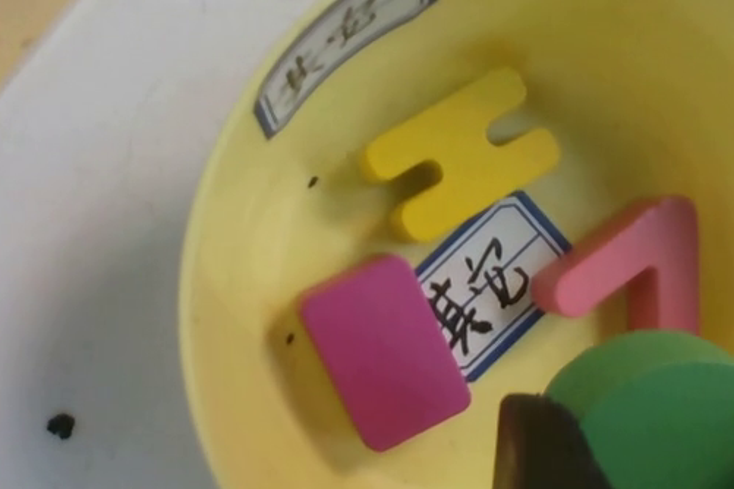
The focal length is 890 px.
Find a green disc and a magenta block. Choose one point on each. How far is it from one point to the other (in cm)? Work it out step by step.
Green disc: at (684, 450), depth ≈ 11.4 cm
Magenta block: at (383, 350), depth ≈ 17.2 cm
Gap across the image ≈ 3.7 cm
Depth gap = 17.2 − 11.4 = 5.8 cm
Straight-line distance = √(gap across the image² + depth gap²) = √(3.7² + 5.8²) = 6.9 cm
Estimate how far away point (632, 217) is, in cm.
18.3
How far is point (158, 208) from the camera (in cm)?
18.4
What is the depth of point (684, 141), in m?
0.175
